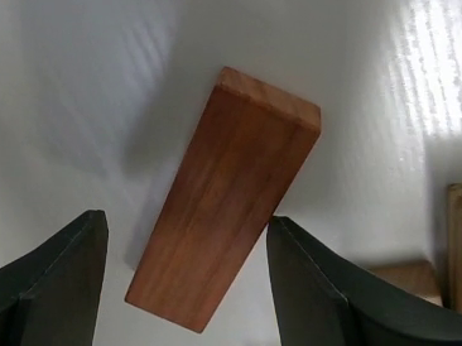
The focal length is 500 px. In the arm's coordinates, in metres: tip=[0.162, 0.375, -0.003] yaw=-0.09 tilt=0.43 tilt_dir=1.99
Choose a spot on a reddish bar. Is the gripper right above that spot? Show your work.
Reddish bar: pixel (224, 197)
Where the gripper would land: (182, 224)
Error right in the picture ≈ 0.014 m
Error up in the picture ≈ 0.016 m
Picture right, in the arm's axes = (cos(yaw), sin(yaw)) = (cos(-0.09), sin(-0.09)) = (0.996, -0.090)
Picture up, in the arm's axes = (-sin(yaw), cos(yaw)) = (0.090, 0.996)
Move = error right × picture right + error up × picture up = 0.014 × (0.996, -0.090) + 0.016 × (0.090, 0.996) = (0.015, 0.015) m
Target = tip + move = (0.162, 0.375) + (0.015, 0.015) = (0.177, 0.390) m
Length of the move = √(0.015² + 0.015²) = 0.021 m
Lined up (within 0.02 m)? 0.021 ≥ 0.02, so no
